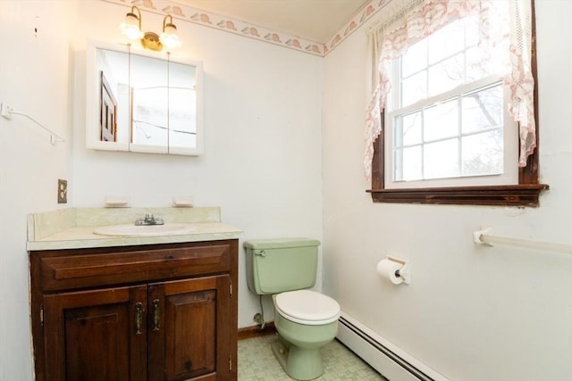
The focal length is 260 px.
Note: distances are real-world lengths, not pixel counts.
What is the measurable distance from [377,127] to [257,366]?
1.63 meters

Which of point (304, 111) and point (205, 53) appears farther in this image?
point (304, 111)

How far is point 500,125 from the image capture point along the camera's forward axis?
3.53 ft

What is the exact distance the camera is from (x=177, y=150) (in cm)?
169

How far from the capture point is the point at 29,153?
1016 mm

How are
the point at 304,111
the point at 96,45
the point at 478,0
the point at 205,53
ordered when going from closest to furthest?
1. the point at 478,0
2. the point at 96,45
3. the point at 205,53
4. the point at 304,111

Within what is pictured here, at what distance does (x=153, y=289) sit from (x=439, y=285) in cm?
133

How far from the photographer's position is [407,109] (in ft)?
4.95

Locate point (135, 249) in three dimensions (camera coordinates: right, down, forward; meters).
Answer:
(-0.66, 0.26, 1.16)

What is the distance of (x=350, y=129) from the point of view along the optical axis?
6.21ft

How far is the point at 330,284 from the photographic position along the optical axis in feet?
6.90

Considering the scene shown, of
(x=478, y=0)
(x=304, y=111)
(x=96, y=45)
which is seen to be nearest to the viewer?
(x=478, y=0)

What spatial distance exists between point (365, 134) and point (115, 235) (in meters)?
1.48

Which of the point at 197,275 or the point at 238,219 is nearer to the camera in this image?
the point at 197,275

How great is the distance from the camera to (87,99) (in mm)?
1507

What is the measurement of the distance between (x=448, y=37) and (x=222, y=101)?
1.40 m

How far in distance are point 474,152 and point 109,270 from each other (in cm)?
167

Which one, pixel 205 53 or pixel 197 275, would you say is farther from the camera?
pixel 205 53

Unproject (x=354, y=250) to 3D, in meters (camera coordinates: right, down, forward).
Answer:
(0.48, 0.42, 1.83)

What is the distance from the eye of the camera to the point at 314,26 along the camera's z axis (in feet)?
6.57

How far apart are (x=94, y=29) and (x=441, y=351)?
258 centimetres

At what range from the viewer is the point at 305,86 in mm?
2180

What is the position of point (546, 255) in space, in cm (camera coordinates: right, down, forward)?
(90, 22, 91)
